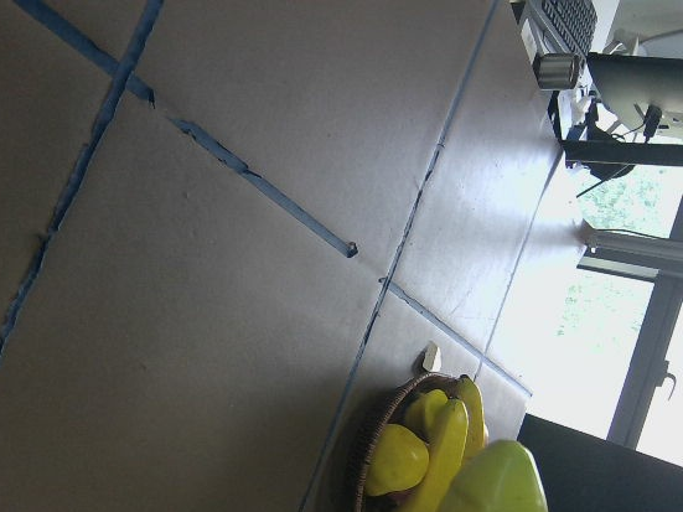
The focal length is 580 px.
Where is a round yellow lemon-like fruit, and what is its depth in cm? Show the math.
Location: (400, 459)
Edge pixels: (390, 491), (409, 432)
Apparent size = sqrt((409 - 390)**2 + (491 - 432)**2) = 62 px
Actual size ~ 6.8 cm
Depth = focal length * actual size / apparent size = 580 * 6.8 / 62 = 63.6 cm
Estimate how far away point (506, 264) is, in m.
0.947
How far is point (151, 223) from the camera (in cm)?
38.6
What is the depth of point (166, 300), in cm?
41.1
